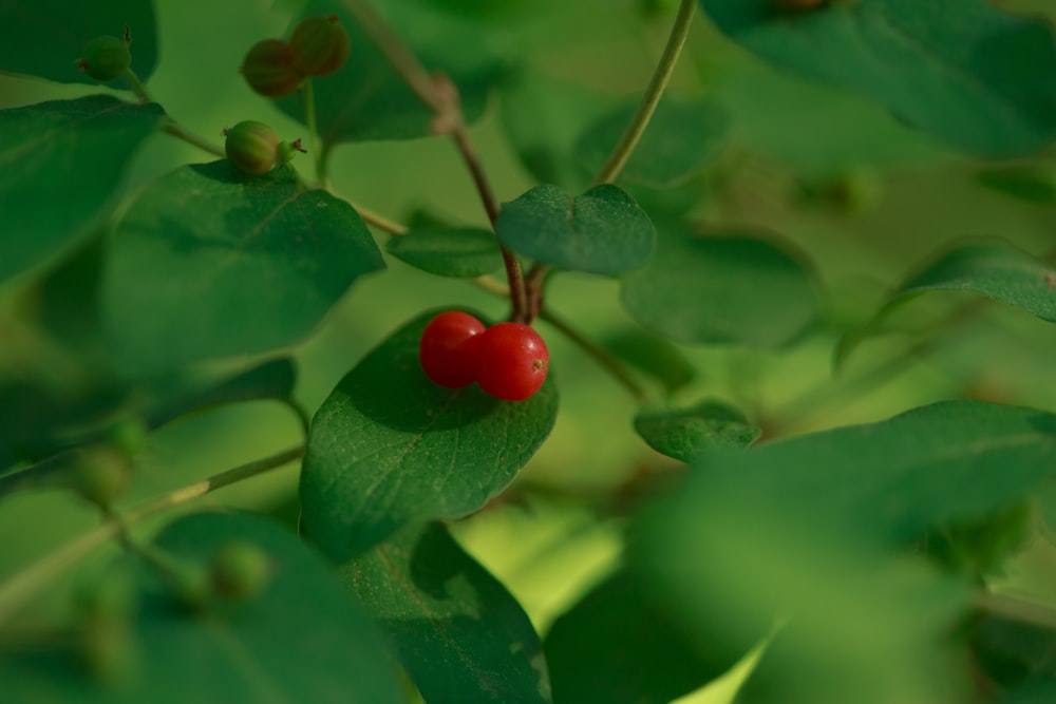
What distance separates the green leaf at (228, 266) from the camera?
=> Approx. 12.9 centimetres
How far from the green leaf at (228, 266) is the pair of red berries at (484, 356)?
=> Approx. 2.6 centimetres
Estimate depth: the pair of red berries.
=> Approx. 14.3 centimetres
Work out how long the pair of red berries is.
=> Approx. 1.2 centimetres
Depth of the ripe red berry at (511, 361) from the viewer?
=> Approx. 14.3 centimetres
